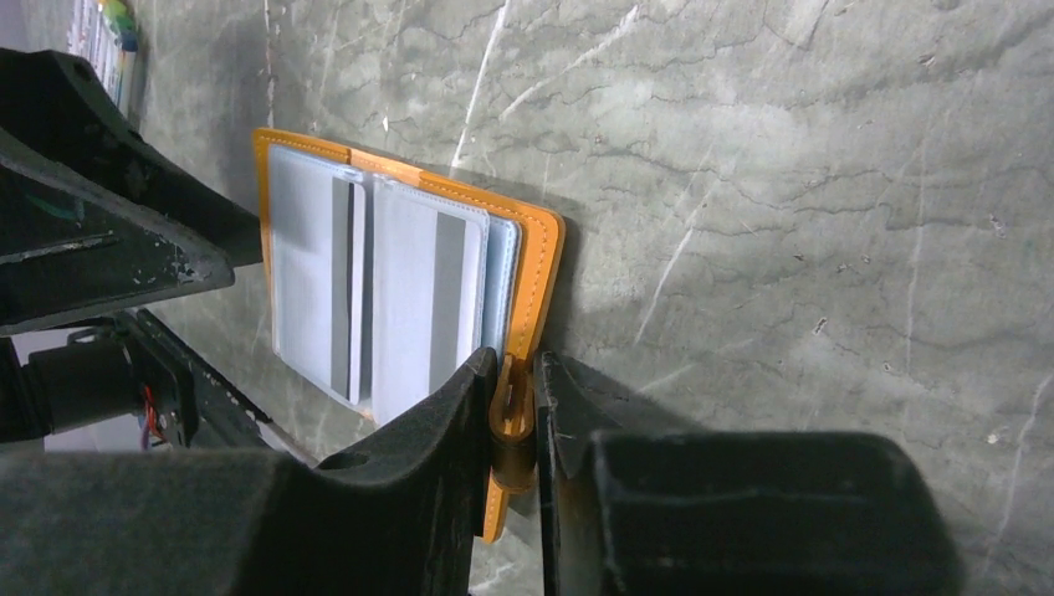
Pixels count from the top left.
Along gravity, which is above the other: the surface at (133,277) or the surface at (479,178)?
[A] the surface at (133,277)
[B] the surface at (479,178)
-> [A] the surface at (133,277)
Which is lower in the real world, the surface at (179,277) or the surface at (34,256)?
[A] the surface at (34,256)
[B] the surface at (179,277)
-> [B] the surface at (179,277)
